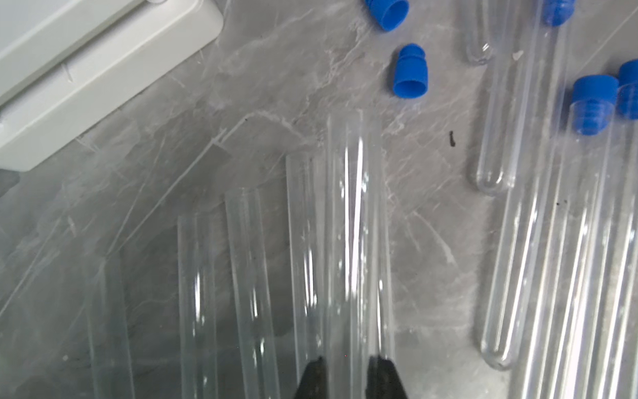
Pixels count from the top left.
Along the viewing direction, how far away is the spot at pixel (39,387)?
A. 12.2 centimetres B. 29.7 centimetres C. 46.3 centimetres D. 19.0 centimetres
D
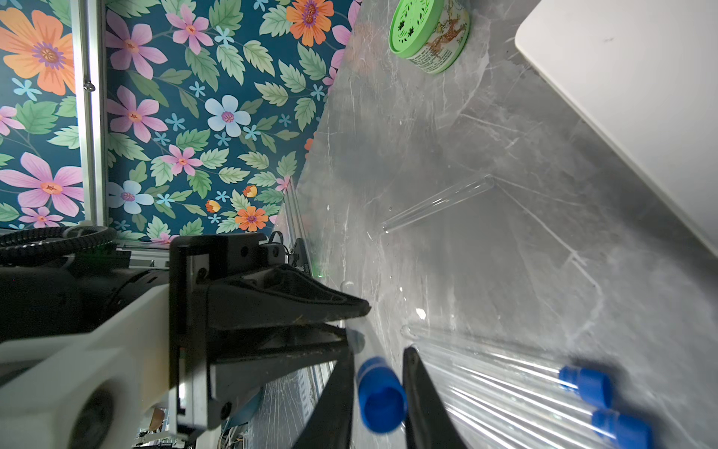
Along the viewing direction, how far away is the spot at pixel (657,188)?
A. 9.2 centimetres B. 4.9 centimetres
A
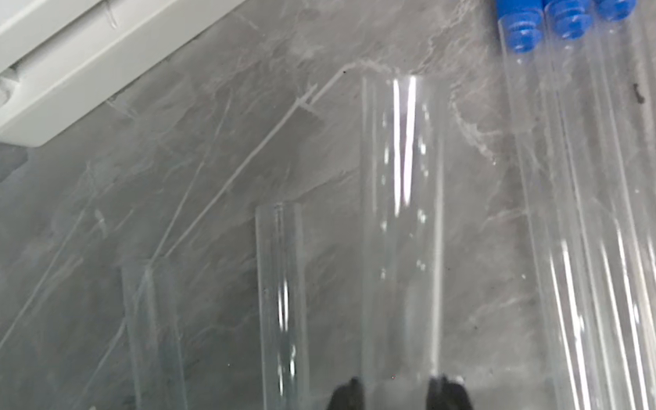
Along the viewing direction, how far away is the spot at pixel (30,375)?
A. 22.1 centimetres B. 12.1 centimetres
A
